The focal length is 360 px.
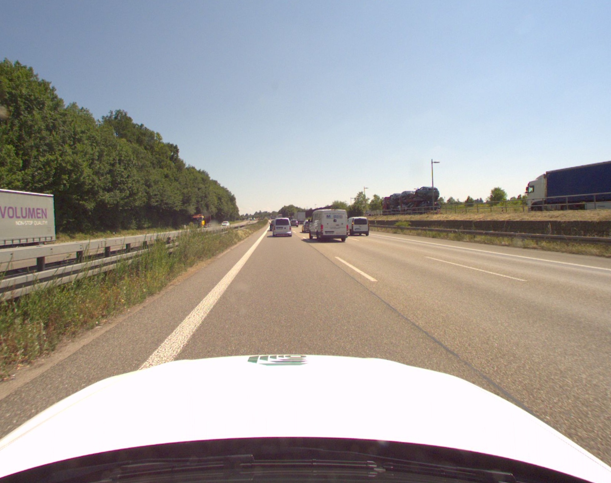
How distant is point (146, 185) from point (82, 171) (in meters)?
27.3

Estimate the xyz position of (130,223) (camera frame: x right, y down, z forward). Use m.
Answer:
(-31.76, -3.23, 61.86)

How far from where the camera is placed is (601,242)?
16290 mm

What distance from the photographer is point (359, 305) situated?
22.1ft

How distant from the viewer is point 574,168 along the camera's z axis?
32851 millimetres

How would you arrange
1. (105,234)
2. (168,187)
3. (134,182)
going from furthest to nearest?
(168,187) > (134,182) > (105,234)

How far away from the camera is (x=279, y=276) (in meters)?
10.1

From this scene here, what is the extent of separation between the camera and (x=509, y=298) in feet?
24.5

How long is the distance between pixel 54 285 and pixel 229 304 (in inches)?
114

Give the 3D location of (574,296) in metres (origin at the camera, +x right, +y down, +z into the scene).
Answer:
(5.31, 1.05, 7.81)

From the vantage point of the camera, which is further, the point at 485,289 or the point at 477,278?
the point at 477,278

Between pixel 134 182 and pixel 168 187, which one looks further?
pixel 168 187

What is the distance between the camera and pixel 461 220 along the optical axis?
33338mm

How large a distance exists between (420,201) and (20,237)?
4821 centimetres

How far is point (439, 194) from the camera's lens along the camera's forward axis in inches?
2009

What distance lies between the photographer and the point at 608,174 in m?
29.8

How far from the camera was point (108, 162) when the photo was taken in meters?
48.2

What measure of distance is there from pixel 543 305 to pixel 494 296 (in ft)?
2.98

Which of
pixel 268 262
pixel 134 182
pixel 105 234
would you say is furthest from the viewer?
pixel 134 182

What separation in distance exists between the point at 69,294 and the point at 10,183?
35.4 meters

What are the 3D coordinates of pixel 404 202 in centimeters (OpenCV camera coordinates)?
(1611, -652, 6175)

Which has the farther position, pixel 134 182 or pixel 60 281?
pixel 134 182

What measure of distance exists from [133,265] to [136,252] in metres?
2.07
